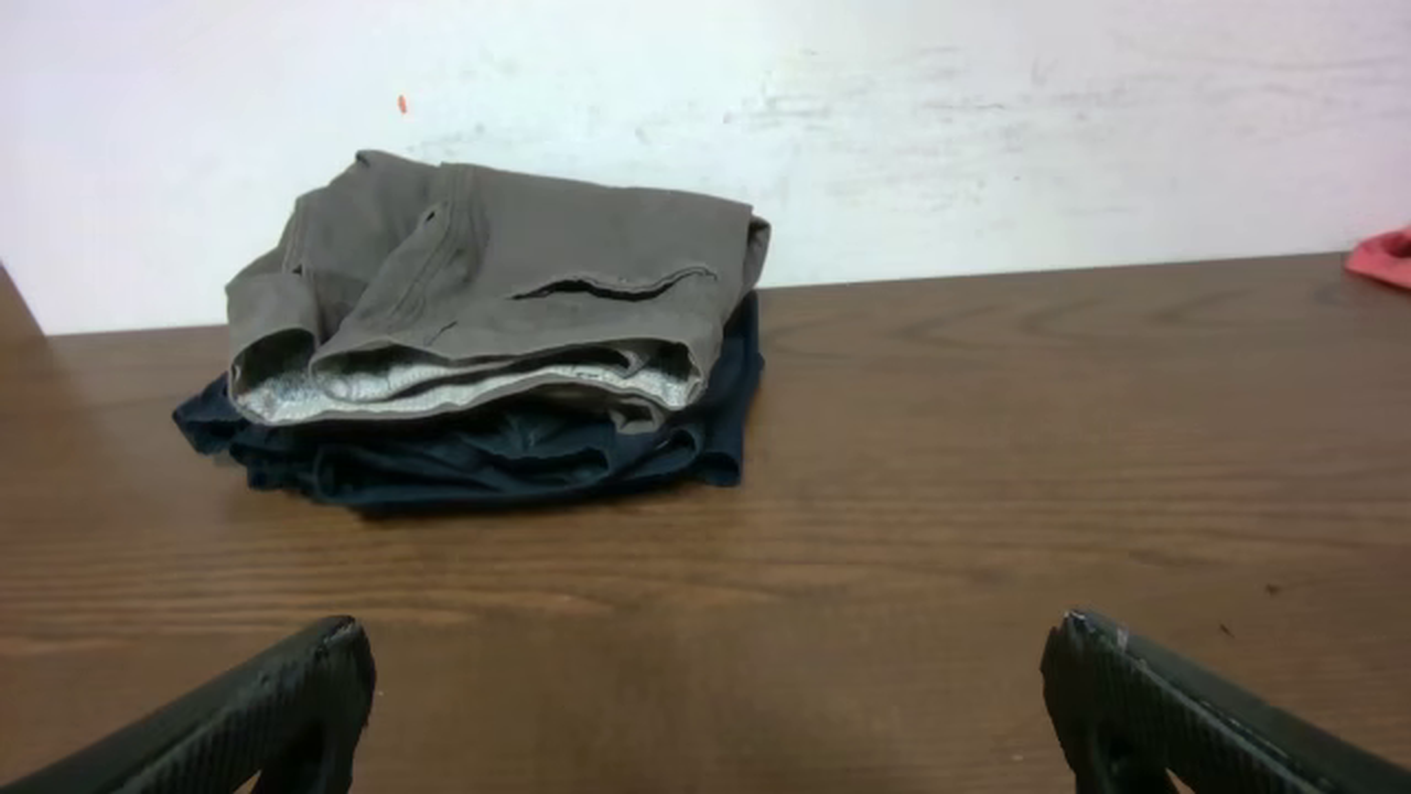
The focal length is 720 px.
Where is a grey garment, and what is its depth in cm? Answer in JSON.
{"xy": [464, 285], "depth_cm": 42.0}
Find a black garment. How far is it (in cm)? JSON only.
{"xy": [521, 451], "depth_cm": 34.9}
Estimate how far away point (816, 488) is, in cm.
38.7
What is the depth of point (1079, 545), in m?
0.34
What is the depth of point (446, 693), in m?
0.29
